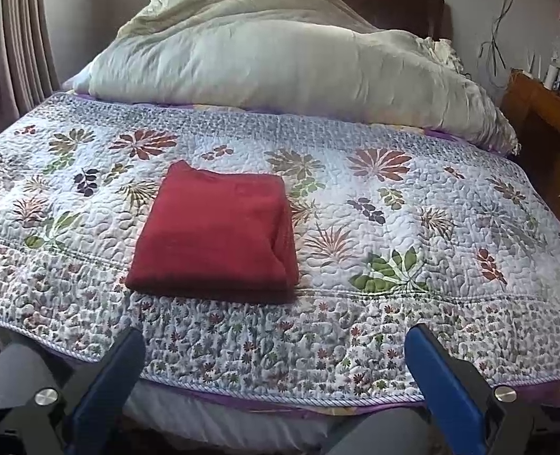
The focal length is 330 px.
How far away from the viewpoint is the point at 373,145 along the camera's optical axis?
2.781 feet

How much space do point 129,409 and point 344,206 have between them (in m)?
0.531

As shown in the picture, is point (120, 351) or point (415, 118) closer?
point (120, 351)

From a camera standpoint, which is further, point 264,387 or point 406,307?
point 406,307

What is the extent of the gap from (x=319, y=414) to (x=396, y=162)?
0.622 m

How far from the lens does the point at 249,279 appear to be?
0.431 meters

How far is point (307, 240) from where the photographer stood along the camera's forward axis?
54.0 centimetres

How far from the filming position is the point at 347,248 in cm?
53.4

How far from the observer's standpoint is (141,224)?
53.7 centimetres

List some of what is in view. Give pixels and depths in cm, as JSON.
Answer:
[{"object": "floral quilt", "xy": [407, 255], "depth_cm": 51.8}, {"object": "bulky pale duvet", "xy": [291, 50], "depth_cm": 86.7}, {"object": "dark red garment", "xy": [217, 234], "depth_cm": 47.1}]

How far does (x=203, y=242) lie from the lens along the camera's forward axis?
1.508 ft

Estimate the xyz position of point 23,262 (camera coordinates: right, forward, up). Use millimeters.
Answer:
(-457, 442, -59)

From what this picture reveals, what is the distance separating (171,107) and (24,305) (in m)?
0.757

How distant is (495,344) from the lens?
0.404 metres

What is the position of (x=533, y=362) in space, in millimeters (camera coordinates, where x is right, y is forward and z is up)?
(419, 375, -218)

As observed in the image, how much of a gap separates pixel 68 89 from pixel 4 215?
0.763 meters

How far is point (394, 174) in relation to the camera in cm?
73.5

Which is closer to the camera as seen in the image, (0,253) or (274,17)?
(0,253)
